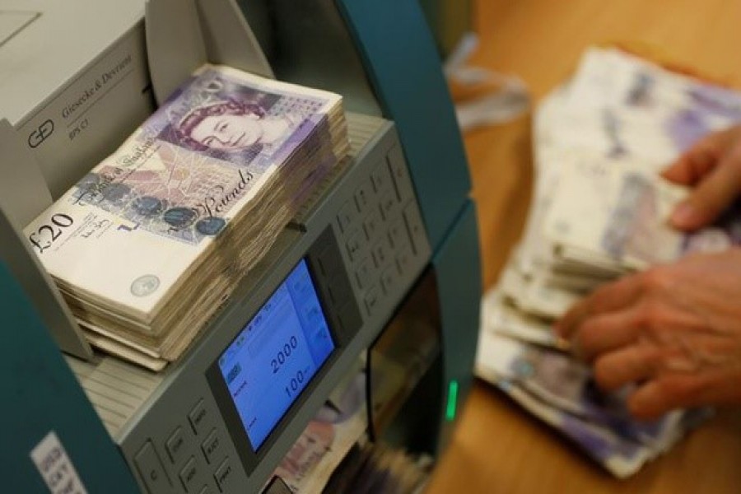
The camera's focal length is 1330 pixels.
**Given the loose banknote pile seen at 185,209 and the grey button seen at 413,224, return the one closer to the camera.**
The loose banknote pile is closer.

**Let me know the length of the keypad seen at 381,231.**
8.5 cm, roughly.

**How far does the grey button seen at 413,224 extend at its longest?**
2.6 cm or so.

**What's the overall length of the loose banknote pile seen at 185,209?**
About 14.2 cm.

**Compute the depth of the keypad seen at 381,231 in camera coordinates.**
I'd say 66.6 cm.

